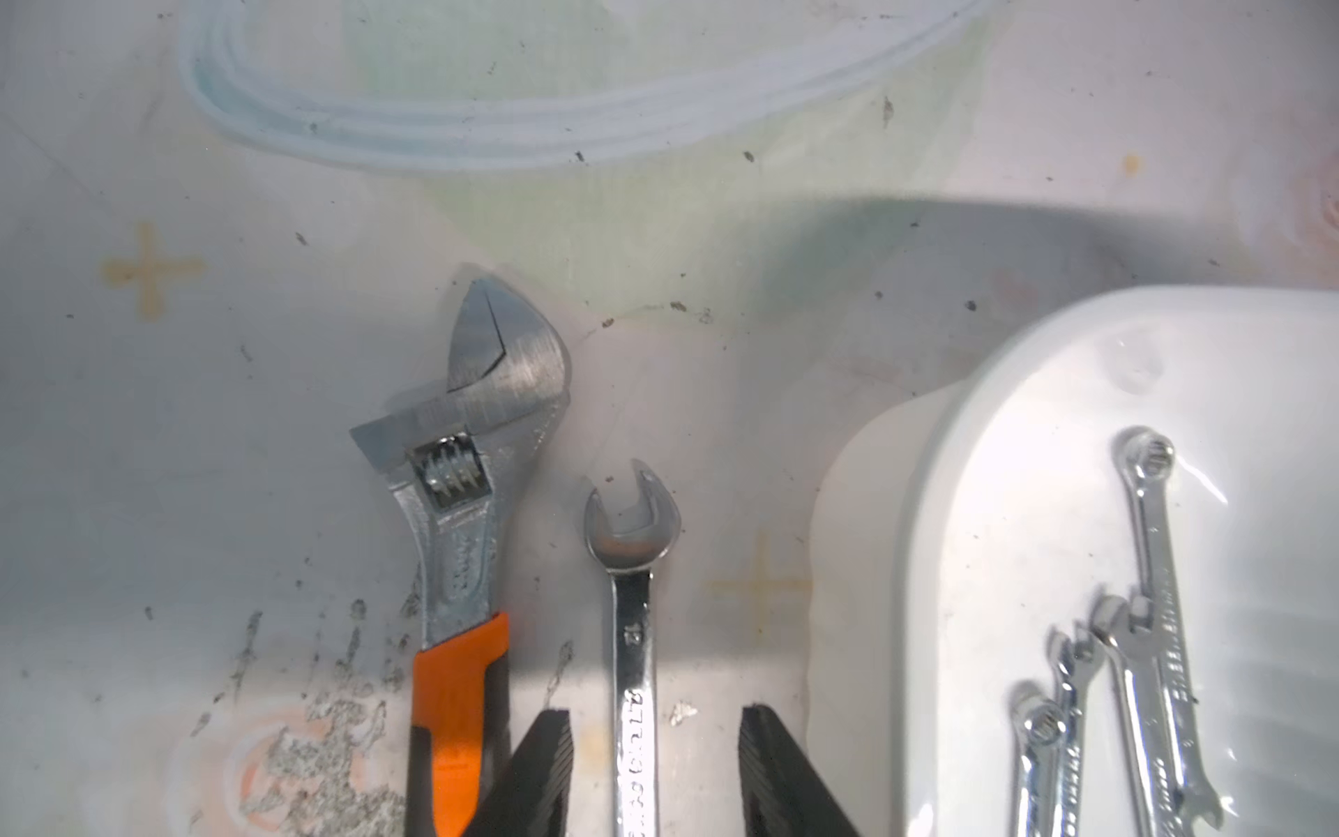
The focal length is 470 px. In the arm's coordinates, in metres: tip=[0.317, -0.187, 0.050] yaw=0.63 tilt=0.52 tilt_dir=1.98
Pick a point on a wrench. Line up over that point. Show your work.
Wrench: pixel (633, 653)
Going straight down, the gripper lands at: (639, 643)
Error right in the image ≈ -0.002 m
Error up in the image ≈ -0.002 m
Image right, in the arm's axes = (cos(yaw), sin(yaw)) = (cos(0.63), sin(0.63)) = (0.808, 0.589)
Image up, in the arm's axes = (-sin(yaw), cos(yaw)) = (-0.589, 0.808)
Move = error right × image right + error up × image up = -0.002 × (0.808, 0.589) + (-0.002) × (-0.589, 0.808) = (0.000, -0.003) m
Goal = tip + move = (0.317, -0.187) + (0.000, -0.003) = (0.317, -0.190) m
Distance to move = √(0.000² + (-0.003)²) = 0.003 m
Already lined up (within 0.02 m)? 0.003 < 0.02, so yes
